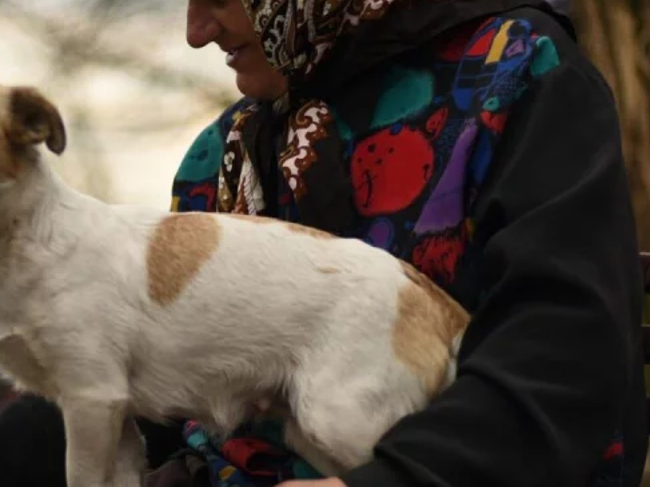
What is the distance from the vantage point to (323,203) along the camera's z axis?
253cm

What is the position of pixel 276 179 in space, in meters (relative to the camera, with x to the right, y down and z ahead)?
(-0.08, -0.11, 2.74)

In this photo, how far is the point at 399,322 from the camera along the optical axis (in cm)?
223

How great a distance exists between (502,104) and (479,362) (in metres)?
0.44

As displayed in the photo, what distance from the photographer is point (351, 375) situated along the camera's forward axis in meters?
2.21

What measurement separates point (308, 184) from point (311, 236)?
23 centimetres

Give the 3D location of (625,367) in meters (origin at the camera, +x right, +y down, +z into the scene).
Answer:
(0.39, 0.16, 2.19)

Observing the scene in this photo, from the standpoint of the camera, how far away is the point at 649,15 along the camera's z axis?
14.4 ft

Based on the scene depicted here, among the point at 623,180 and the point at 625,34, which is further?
the point at 625,34

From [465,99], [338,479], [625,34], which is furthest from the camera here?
[625,34]

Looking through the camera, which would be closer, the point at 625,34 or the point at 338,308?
the point at 338,308

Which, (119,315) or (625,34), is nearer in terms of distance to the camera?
(119,315)

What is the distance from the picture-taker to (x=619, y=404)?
2199 mm

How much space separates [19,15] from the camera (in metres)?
9.08

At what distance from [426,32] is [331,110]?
0.22m

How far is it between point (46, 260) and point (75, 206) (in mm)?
111

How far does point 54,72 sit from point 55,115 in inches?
276

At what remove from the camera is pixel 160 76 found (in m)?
9.83

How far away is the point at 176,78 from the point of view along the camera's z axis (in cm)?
984

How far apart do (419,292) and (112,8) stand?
7588 mm

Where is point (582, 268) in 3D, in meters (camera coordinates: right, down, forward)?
(0.33, 0.03, 2.19)

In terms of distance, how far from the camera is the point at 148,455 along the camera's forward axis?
2.79 metres

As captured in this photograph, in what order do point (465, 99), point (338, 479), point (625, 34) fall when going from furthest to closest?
1. point (625, 34)
2. point (465, 99)
3. point (338, 479)
